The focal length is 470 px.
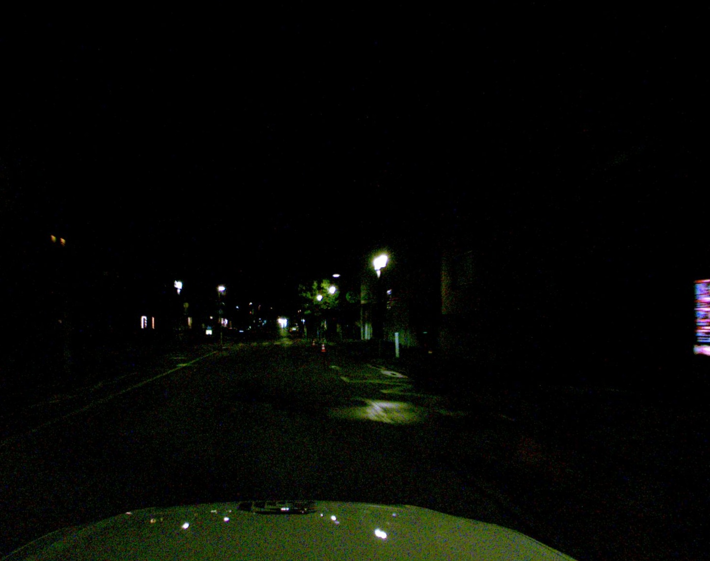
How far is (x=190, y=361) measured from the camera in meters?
19.9

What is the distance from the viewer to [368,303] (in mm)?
36953

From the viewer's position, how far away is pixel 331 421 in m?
7.33

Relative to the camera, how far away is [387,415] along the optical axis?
25.9 feet

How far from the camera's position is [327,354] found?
23.3m

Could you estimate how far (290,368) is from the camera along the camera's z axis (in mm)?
16445

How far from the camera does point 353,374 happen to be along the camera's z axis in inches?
570

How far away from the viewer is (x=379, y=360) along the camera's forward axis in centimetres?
1939
